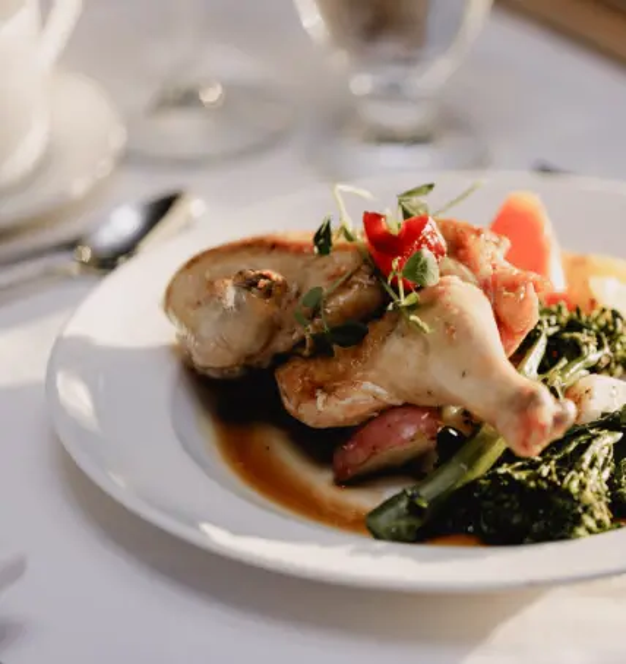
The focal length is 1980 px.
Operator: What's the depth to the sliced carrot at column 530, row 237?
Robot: 70 centimetres
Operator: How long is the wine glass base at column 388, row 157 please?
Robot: 8 centimetres
